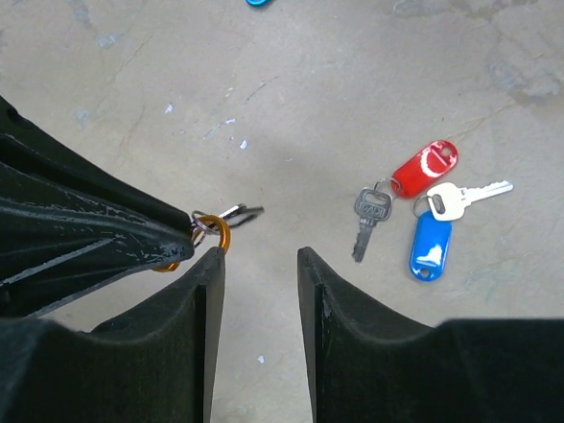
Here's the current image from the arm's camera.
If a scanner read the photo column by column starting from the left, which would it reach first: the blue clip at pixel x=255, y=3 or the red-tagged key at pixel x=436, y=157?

the blue clip

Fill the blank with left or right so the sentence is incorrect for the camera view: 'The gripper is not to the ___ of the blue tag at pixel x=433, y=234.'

left

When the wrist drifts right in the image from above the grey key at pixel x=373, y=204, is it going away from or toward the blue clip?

away from

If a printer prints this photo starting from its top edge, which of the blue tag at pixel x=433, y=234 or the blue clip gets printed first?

the blue clip

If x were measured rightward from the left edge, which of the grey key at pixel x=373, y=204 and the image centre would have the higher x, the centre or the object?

the object

